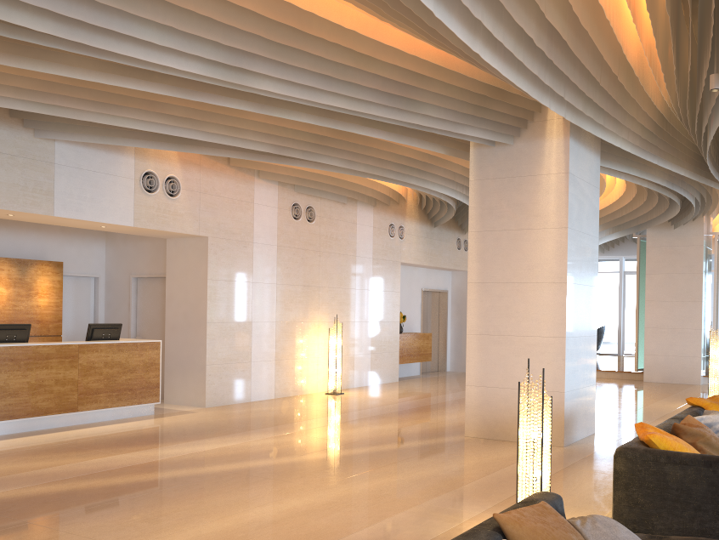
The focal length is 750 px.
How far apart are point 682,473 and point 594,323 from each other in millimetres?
4715

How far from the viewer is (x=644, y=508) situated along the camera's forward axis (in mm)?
4904

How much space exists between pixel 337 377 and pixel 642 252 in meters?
8.60

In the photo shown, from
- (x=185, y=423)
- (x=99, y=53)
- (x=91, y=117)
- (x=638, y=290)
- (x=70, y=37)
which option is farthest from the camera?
(x=638, y=290)

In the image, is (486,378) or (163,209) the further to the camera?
(163,209)

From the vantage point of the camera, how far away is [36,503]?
5.76 m

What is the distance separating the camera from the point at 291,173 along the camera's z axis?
12.8m

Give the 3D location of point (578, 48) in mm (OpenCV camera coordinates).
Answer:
(1910, -1930, 6609)

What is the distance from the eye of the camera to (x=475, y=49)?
5836 millimetres

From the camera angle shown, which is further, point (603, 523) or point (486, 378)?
point (486, 378)

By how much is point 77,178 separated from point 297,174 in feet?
13.2

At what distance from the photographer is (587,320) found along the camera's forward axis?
914 centimetres

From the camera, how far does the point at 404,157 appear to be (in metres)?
11.1

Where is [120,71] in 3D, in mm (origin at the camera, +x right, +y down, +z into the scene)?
(-2142, -1770, 7025)

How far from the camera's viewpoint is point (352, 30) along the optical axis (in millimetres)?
6859

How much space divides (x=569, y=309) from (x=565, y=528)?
5571mm

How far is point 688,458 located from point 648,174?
6934 mm

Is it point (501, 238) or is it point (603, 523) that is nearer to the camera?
point (603, 523)

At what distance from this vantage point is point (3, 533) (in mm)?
4990

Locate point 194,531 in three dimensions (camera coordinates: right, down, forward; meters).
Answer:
(-1.12, 1.76, 5.06)

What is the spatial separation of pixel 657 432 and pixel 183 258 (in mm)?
8222

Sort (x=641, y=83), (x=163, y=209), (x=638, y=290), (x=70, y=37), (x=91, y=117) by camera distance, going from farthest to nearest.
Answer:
(x=638, y=290) > (x=163, y=209) > (x=91, y=117) > (x=641, y=83) > (x=70, y=37)

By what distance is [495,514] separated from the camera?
3.10 m
